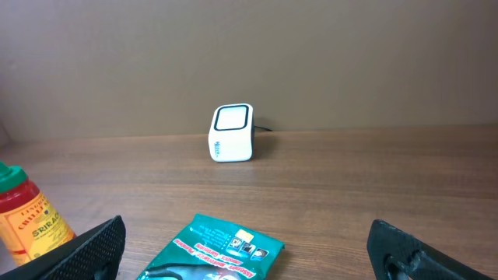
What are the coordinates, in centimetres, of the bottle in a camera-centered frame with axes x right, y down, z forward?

(-22.8, 9.9, 27.0)

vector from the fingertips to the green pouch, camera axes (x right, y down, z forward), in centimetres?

(-3.6, 10.0, 20.7)

